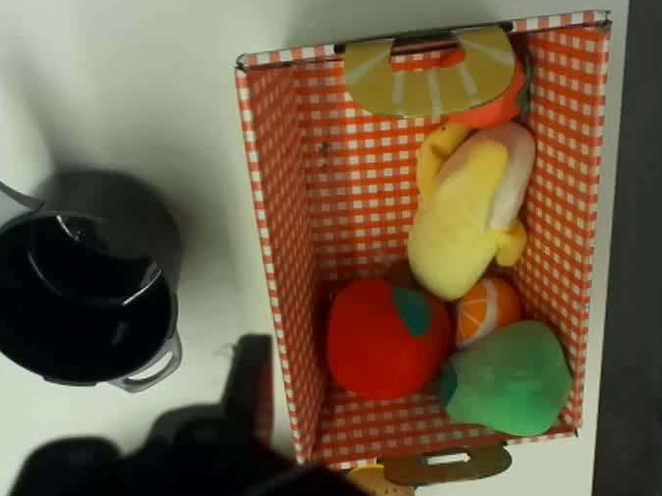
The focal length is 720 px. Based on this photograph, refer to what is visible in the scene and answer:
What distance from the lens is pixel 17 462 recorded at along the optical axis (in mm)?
567

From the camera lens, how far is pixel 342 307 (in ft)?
1.489

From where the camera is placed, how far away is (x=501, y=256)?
1.508ft

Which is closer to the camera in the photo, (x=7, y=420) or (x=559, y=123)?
(x=559, y=123)

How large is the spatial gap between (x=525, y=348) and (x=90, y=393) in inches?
12.70

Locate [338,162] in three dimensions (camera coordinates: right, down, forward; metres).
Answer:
(0.005, -0.055, 0.462)

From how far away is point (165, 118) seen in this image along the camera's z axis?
0.450m

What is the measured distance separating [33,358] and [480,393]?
0.269 meters

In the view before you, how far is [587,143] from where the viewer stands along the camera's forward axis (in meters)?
0.374

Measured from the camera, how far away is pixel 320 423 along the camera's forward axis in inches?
18.94

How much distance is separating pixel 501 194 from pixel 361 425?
7.04 inches

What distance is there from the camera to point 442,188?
1.389ft

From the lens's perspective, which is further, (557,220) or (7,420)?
(7,420)

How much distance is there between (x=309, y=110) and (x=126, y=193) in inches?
4.86

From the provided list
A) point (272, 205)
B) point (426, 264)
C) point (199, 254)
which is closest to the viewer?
point (272, 205)

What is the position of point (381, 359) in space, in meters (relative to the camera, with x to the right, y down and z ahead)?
(0.031, 0.069, 0.443)

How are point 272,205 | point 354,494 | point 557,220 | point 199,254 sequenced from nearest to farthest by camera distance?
1. point 354,494
2. point 272,205
3. point 557,220
4. point 199,254

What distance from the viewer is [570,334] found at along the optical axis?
43.2 cm

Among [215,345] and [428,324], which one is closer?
[428,324]

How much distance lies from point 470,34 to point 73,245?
0.946ft

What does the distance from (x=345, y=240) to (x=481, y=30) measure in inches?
7.41

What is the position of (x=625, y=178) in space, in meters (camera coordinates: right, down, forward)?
(0.547, -0.129, 1.350)

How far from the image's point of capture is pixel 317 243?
487 millimetres
